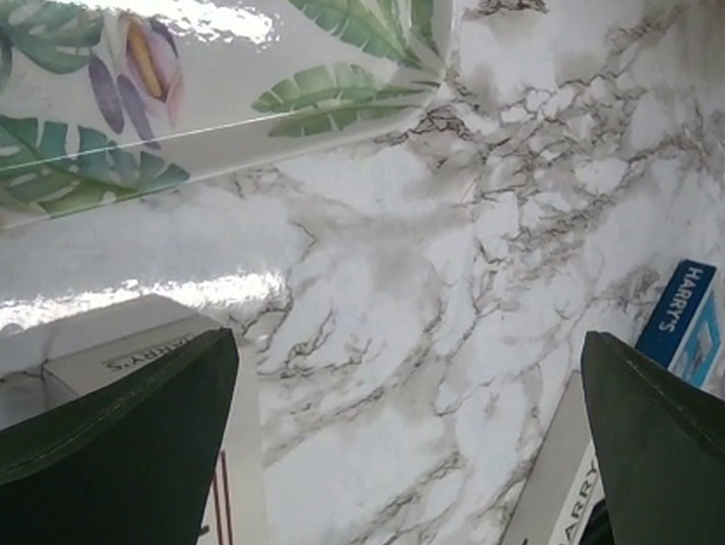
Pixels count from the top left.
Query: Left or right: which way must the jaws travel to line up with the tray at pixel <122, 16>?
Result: left
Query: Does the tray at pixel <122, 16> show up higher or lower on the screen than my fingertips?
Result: higher
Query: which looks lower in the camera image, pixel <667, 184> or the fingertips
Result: the fingertips
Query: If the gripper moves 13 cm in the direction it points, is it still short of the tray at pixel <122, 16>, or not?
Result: no
